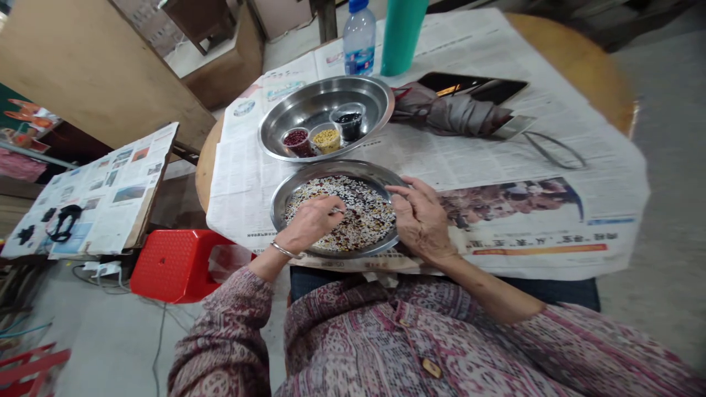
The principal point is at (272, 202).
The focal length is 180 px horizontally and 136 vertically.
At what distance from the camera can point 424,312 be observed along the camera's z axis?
9.36 inches

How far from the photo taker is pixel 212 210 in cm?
50.8

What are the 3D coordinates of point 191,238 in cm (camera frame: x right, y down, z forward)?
(-28.3, 16.8, 61.8)

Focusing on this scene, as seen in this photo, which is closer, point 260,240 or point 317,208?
point 317,208

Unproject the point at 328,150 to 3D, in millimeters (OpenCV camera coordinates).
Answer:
(118, -146, 370)

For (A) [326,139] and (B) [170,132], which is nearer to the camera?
(A) [326,139]

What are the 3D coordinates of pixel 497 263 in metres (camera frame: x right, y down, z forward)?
(0.331, 0.119, 0.259)

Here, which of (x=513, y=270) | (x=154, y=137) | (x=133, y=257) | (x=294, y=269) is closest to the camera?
(x=513, y=270)

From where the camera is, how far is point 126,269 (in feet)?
2.94

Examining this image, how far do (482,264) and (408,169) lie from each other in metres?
0.22

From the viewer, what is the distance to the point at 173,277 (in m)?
0.57

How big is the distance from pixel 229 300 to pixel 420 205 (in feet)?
1.04

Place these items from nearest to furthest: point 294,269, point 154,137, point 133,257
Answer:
1. point 294,269
2. point 133,257
3. point 154,137

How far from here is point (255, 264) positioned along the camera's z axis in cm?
26.4

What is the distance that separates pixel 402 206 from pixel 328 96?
13.00 inches

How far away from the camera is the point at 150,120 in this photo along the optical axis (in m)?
1.31

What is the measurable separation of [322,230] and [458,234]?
211mm

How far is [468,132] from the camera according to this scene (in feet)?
0.96

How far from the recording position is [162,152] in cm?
90.7

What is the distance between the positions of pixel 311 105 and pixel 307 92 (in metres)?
0.04

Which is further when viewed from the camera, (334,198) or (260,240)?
(260,240)

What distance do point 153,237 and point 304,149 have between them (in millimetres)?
726

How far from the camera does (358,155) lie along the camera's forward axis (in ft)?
1.24
